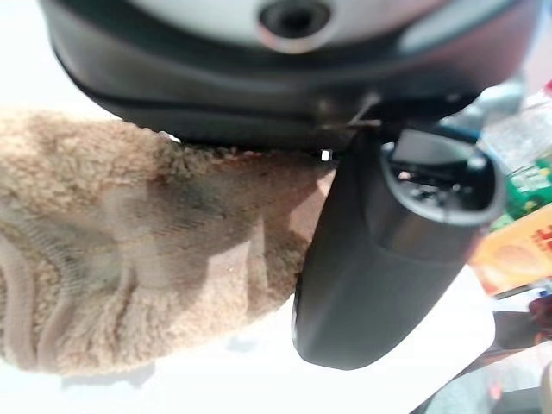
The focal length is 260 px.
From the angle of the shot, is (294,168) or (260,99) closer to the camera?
(260,99)

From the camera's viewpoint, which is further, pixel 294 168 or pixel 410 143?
pixel 294 168

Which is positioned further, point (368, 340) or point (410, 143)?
point (368, 340)

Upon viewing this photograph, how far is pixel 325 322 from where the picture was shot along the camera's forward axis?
0.082 meters

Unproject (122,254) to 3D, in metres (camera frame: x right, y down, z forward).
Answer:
(-0.053, 0.011, 0.084)

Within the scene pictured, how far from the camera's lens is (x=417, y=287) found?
6.8 centimetres

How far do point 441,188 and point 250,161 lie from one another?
56 mm

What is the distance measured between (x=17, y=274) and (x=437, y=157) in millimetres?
127

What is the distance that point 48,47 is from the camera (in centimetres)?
14.6

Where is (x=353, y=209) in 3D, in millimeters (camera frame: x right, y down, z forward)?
(17, -3, 66)

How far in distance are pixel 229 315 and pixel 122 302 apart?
0.113 feet

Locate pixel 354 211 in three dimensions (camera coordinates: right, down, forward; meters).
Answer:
(0.017, -0.002, 0.066)

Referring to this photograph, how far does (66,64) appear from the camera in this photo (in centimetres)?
5.2

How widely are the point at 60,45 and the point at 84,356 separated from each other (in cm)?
8.7

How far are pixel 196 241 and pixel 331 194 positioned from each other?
4.6 cm

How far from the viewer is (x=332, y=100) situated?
5.4 centimetres

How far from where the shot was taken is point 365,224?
0.063 meters

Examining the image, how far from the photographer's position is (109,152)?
3.18 inches

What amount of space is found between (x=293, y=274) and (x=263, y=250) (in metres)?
0.013

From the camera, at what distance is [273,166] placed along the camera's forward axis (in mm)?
92

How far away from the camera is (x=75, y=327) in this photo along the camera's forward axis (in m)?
0.085
